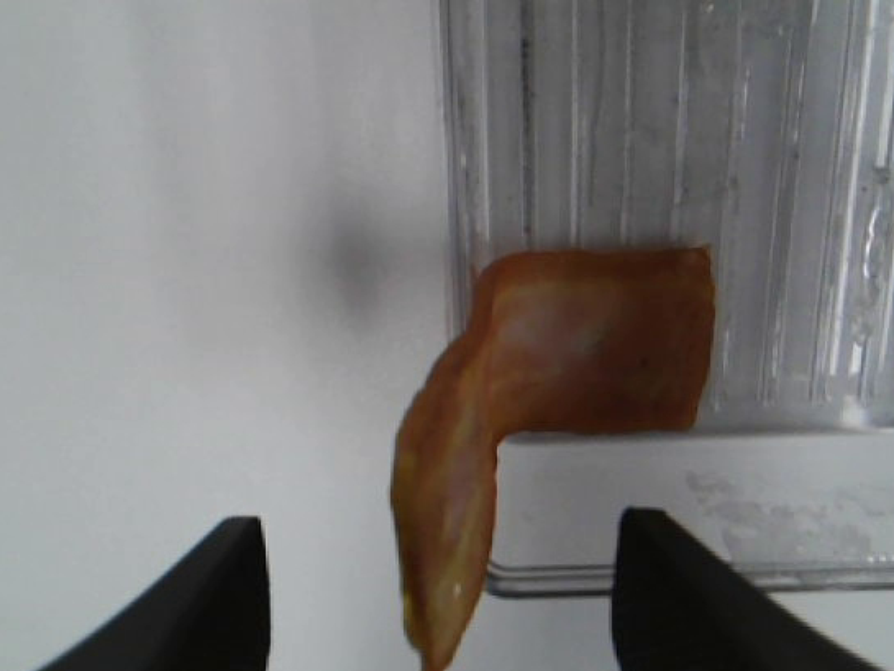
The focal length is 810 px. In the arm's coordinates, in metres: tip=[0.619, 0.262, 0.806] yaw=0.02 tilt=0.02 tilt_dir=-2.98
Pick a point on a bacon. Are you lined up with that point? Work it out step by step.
Bacon: at (527, 384)
Where the gripper would land: (436, 570)
Gap right in the picture ≈ 0.020 m
Gap up in the picture ≈ 0.002 m
Picture right, in the arm's axes = (cos(yaw), sin(yaw)) = (cos(0.02), sin(0.02)) = (1.000, 0.020)
Picture up, in the arm's axes = (-sin(yaw), cos(yaw)) = (-0.020, 1.000)
Move = gap right × picture right + gap up × picture up = 0.020 × (1.000, 0.020) + 0.002 × (-0.020, 1.000) = (0.020, 0.002) m
Goal = tip + move = (0.619, 0.262) + (0.020, 0.002) = (0.639, 0.264) m
Distance to move = √(0.020² + 0.002²) = 0.02010 m
Lined up (within 0.02 m)? 0.02010 ≥ 0.02, so no
